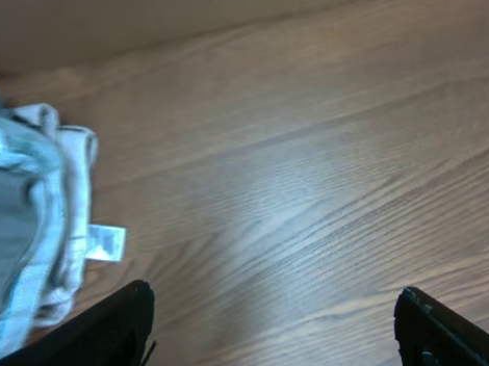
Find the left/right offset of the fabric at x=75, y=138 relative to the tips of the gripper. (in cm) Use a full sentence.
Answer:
The arm's lateral step to align the jaws with the fabric at x=75, y=138 is 21.8 cm to the left.
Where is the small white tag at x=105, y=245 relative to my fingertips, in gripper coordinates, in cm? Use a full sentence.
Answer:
In the gripper's own frame, the offset from the fingertips to the small white tag at x=105, y=245 is 18.7 cm to the left, 15.4 cm down and 22.7 cm forward.
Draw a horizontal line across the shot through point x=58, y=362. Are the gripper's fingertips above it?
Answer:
Yes.
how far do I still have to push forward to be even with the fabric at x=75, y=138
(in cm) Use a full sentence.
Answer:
The forward distance from the fingertips along the gripper's pointing direction to the fabric at x=75, y=138 is 27.5 cm.
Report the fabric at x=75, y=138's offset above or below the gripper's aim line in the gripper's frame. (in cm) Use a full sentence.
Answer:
For the arm to point straight at the fabric at x=75, y=138, its up/down shift in the gripper's own frame is 4.8 cm down.
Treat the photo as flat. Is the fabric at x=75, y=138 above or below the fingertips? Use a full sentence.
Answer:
In the photo, the fabric at x=75, y=138 is above the fingertips.
